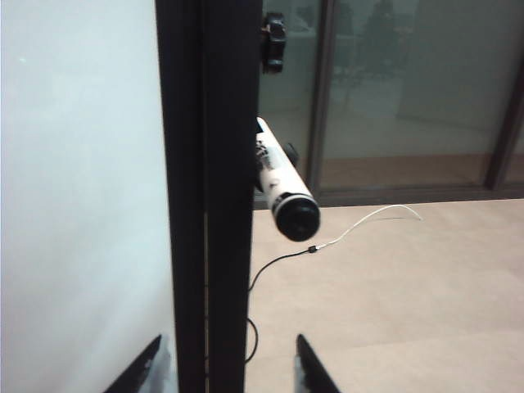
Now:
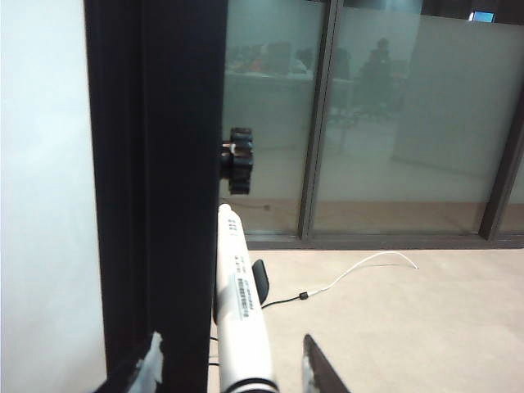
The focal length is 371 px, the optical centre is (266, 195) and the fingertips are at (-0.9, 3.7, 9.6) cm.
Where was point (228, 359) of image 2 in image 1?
[274, 187]
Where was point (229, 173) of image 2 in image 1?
[265, 52]
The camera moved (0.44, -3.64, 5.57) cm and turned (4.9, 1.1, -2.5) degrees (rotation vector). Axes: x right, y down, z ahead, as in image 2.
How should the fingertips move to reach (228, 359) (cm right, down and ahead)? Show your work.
Match in image 1: (274, 187)
Lens distortion: small
With the camera's turn undone = (274, 187) rotated by (-4.9, -1.1, 2.5) degrees = (267, 219)
Disparity in y = 219 - 359 = -140 px
Pixels from centre = 219 - 195 = 24 px
Depth = (focal length · move down - pixels from centre · move ahead) / disparity = (371 · (-3.64) - 24 · 5.57) / (-140) = (-1350.44 - 133.68) / (-140) = -1484.12 / (-140) = 10.6 cm
Right of the camera = (x - centre x) · depth / focal length = (228 - 266) · 10.6 / 371 = -1.1 cm
Down from the camera = (y - centre y) · depth / focal length = (359 - 195) · 10.6 / 371 = 4.7 cm
Offset = (right, down, depth) - fingertips = (-1.1, 4.7, 10.6) - (-0.9, 3.7, 9.6) = (-0.2, 1.0, 1.0) cm
Would the fingertips close on that exact spot? maybe
